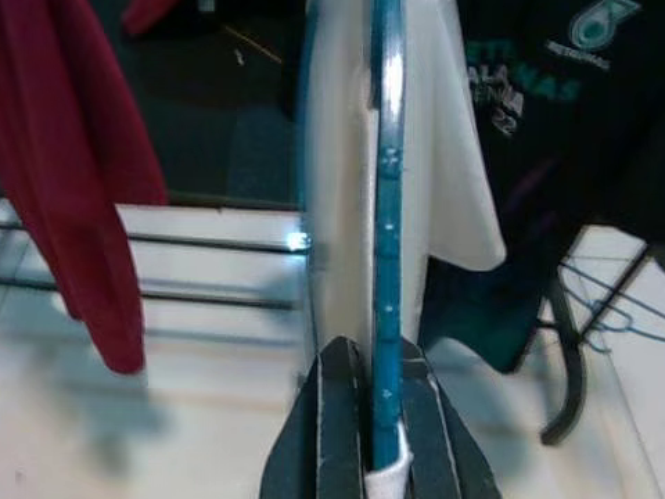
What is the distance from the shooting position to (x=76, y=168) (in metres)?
0.52

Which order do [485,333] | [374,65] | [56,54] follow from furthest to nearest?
[485,333] → [56,54] → [374,65]

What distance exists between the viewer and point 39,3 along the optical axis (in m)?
0.42

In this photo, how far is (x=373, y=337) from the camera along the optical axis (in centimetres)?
7.7

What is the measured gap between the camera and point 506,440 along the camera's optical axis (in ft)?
2.90

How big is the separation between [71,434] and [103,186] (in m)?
0.48

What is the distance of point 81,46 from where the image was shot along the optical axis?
45.4cm

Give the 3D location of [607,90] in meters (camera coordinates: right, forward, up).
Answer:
(0.258, 0.533, 0.149)

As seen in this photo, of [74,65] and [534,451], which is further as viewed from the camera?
[534,451]

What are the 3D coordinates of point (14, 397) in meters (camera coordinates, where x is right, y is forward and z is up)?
(-0.508, 0.876, -0.235)

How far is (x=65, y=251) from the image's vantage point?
596 mm

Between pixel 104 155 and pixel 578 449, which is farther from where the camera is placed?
pixel 578 449

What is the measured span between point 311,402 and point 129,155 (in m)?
0.50

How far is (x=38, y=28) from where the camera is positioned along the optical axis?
1.423ft

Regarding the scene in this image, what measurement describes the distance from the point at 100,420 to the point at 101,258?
0.37 meters

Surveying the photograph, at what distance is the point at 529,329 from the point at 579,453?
27.3cm

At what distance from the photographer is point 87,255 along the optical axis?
0.61 m

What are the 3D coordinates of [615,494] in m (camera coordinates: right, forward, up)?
(0.432, 0.838, -0.373)

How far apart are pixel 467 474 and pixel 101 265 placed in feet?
2.04

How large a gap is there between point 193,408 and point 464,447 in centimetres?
87.5

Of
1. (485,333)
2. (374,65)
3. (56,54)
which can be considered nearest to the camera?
(374,65)

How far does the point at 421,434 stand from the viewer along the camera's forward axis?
0.246ft

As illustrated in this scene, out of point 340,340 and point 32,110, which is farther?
point 32,110
